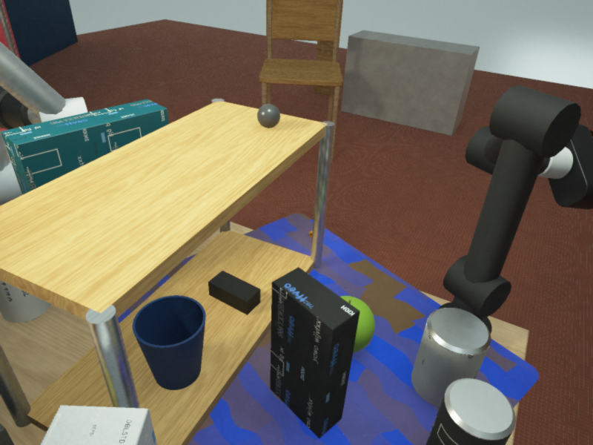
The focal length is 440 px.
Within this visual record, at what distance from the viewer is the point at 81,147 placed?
1.867 feet

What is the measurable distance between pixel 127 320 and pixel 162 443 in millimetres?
205

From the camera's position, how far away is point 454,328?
524mm

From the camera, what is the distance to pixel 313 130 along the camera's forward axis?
61.7 cm

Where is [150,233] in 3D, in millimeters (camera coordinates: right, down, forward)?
(-131, 10, 396)

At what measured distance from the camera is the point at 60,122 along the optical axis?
1.884 feet

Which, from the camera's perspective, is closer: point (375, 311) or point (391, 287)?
point (375, 311)

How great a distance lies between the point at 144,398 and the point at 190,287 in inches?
7.90

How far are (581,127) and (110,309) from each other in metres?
0.691

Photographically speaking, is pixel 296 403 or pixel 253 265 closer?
pixel 296 403

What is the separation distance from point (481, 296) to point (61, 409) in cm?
48.2

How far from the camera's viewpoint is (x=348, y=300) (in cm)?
61.0

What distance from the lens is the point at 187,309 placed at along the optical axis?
55.7 centimetres

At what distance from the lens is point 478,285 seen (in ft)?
1.895

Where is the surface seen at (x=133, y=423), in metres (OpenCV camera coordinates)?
(-0.111, 0.137, 0.302)

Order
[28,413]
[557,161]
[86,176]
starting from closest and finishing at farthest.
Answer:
[86,176] → [28,413] → [557,161]

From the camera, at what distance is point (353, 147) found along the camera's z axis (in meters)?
2.699
